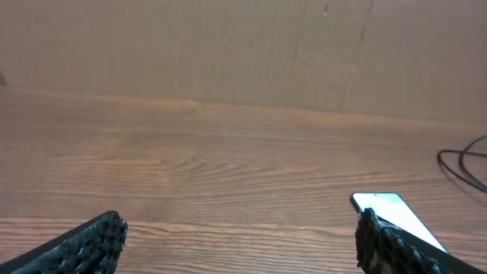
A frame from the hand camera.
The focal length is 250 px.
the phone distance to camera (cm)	34
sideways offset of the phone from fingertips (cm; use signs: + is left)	-20
